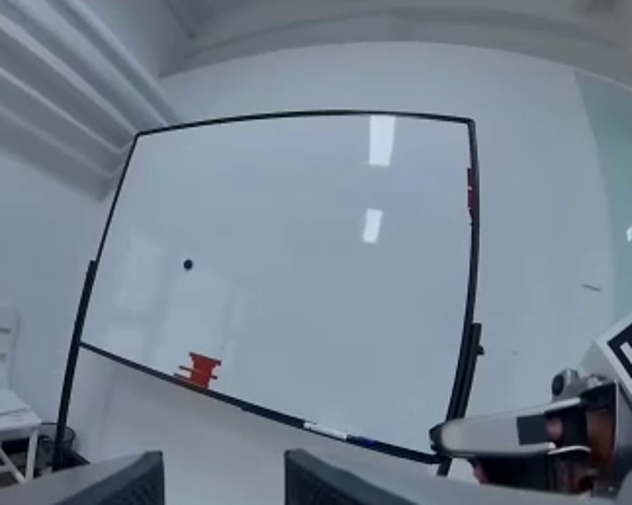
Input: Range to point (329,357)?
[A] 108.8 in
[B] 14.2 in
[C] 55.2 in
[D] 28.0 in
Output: [D]
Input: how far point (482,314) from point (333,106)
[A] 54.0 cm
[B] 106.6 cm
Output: [B]
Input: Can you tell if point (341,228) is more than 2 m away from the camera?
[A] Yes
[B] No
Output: [B]
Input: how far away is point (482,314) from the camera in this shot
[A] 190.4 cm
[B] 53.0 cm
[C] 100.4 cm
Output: [C]
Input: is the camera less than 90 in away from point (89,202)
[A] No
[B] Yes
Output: [B]
